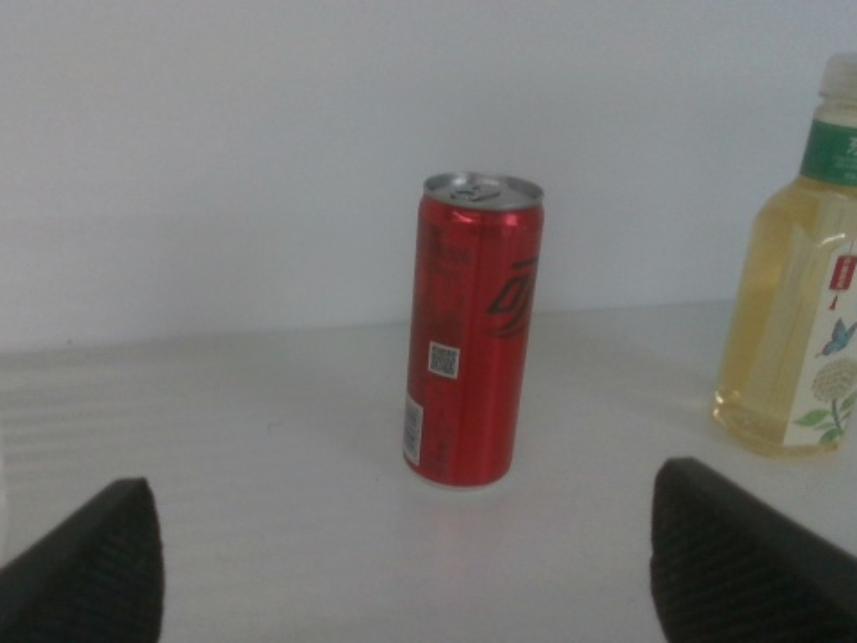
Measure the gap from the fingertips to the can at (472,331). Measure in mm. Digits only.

240

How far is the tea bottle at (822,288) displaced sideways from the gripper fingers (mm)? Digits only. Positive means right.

+209

